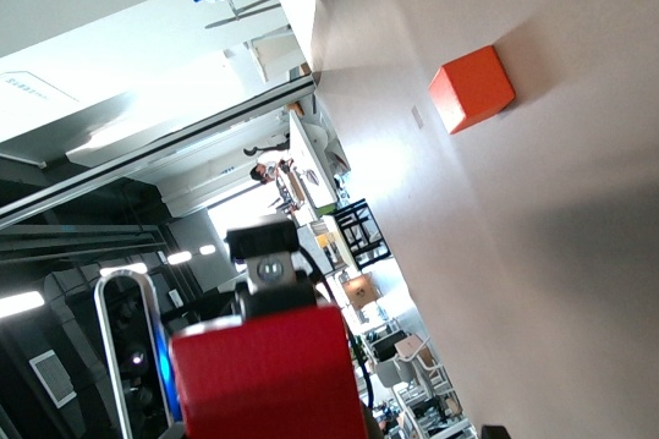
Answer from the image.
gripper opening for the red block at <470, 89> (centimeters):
6.3
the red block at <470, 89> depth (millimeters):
383
